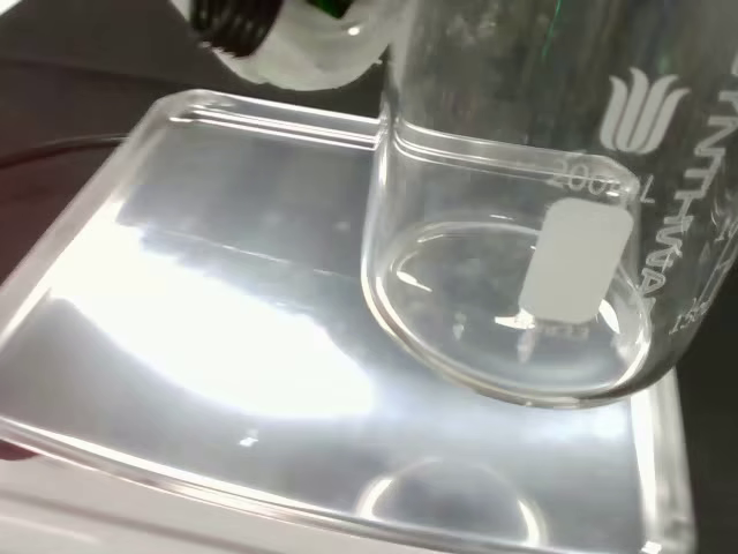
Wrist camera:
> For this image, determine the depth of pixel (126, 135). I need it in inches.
Approximately 14.8 in
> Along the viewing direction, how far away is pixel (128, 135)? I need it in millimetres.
Approximately 377 mm
